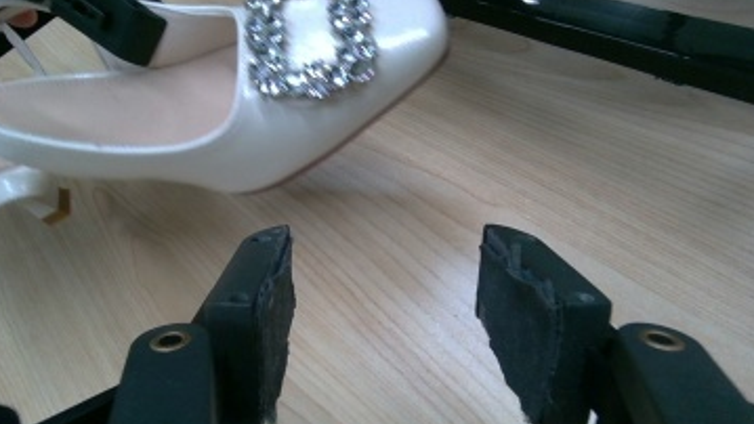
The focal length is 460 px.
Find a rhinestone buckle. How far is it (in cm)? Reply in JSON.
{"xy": [322, 78], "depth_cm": 15.7}
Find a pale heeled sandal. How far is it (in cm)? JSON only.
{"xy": [271, 76], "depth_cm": 15.5}
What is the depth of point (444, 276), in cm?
19.3
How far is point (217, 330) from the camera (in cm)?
7.1
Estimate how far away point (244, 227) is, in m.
0.238
